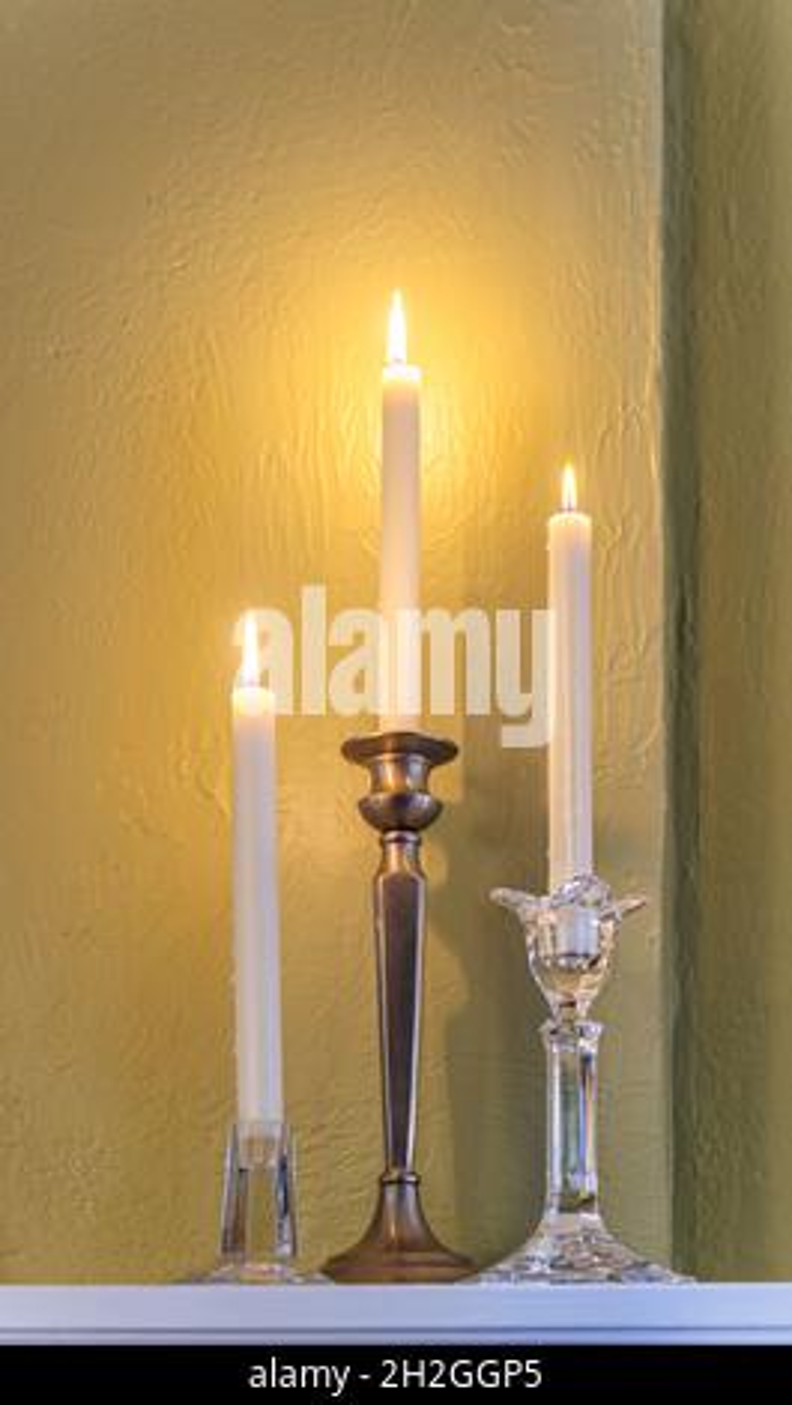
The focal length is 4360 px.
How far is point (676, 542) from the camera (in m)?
2.447
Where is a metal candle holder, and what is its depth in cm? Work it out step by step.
Location: (398, 1002)
Edge pixels: (398, 733), (398, 1277)
Span in the image = 1277 - 733 = 544 px
Physical span ≈ 28.4 cm
Distance = focal length · physical span / span in the image = 4360 · 28.4 / 544 = 227.6 cm
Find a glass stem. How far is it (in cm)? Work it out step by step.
Location: (572, 1116)
Edge pixels: (572, 1020), (572, 1212)
Span in the image = 1212 - 1020 = 192 px
Physical span ≈ 9.7 cm
Distance = focal length · physical span / span in the image = 4360 · 9.7 / 192 = 220.3 cm
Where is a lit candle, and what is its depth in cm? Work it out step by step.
Location: (258, 892)
Edge pixels: (246, 617), (258, 1119)
Span in the image = √((258 - 246)² + (1119 - 617)²) = 502 px
Physical span ≈ 25.6 cm
Distance = focal length · physical span / span in the image = 4360 · 25.6 / 502 = 222.3 cm
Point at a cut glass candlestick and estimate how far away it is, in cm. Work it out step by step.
Location: (572, 1089)
Edge pixels: (569, 883), (575, 1280)
Span in the image = √((575 - 569)² + (1280 - 883)²) = 397 px
Physical span ≈ 20.0 cm
Distance = focal length · physical span / span in the image = 4360 · 20.0 / 397 = 219.6 cm
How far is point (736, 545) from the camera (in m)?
2.445
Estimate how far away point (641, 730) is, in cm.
240.0
